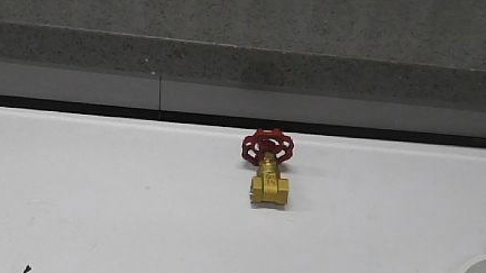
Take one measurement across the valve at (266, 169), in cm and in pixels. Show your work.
True size ≈ 7.2 cm
Opposite edges: (265, 202), (268, 130)
Apparent size = √((268 − 265)² + (202 − 130)²) = 72 px
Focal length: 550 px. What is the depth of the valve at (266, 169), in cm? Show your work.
Distance = focal length × true size / apparent size = 550 × 7.2 / 72 = 55.0 cm
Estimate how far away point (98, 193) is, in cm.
51.1
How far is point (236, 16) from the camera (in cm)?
60.7
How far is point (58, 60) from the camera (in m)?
0.564
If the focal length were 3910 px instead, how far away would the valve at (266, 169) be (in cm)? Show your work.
Distance = focal length × true size / apparent size = 3910 × 7.2 / 72 = 391.0 cm
